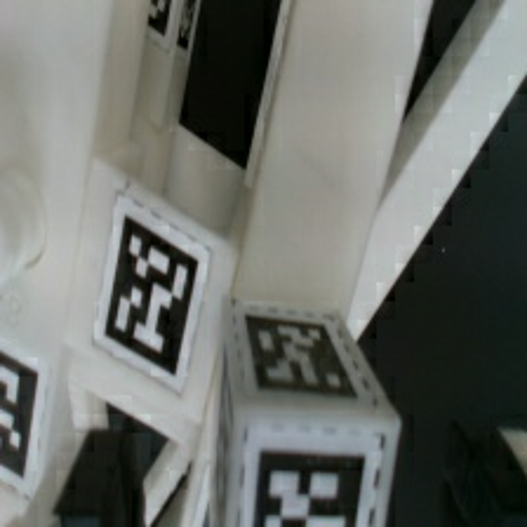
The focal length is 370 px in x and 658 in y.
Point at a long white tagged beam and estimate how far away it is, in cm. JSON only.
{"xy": [344, 78], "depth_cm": 8.7}
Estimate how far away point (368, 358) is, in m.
0.209
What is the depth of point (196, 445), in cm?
10.5
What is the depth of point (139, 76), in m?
0.149
